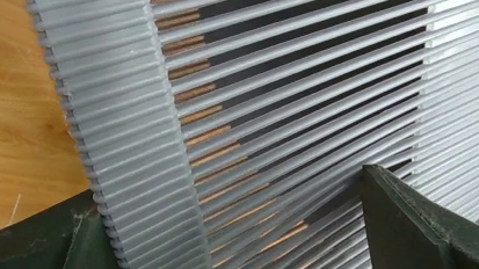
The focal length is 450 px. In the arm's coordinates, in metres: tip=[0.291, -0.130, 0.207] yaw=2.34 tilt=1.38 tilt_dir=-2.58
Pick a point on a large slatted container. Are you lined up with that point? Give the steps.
Large slatted container: pixel (273, 14)
Spot straight below the gripper: (263, 170)
Offset right in the picture ≈ -0.041 m, ignoring height (the point only appears right of the landing spot because of the viewpoint)
Offset up in the picture ≈ 0.021 m
Picture right, in the arm's axes = (cos(yaw), sin(yaw)) = (cos(2.34), sin(2.34)) = (-0.696, 0.718)
Picture up, in the arm's axes = (-sin(yaw), cos(yaw)) = (-0.718, -0.696)
Move = offset right · picture right + offset up · picture up = -0.041 · (-0.696, 0.718) + 0.021 · (-0.718, -0.696) = (0.013, -0.044) m
Goal = tip + move = (0.291, -0.130) + (0.013, -0.044) = (0.304, -0.174) m
Distance to move = √(0.013² + (-0.044)²) = 0.046 m
Lined up (within 0.02 m)? 0.046 ≥ 0.02, so no
